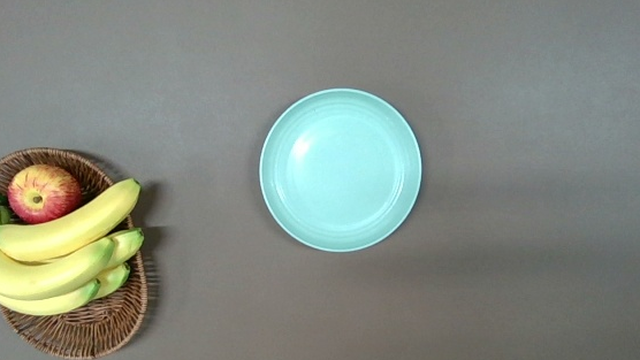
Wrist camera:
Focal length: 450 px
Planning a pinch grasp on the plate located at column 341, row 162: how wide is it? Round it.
Around 20 cm, I'd say.

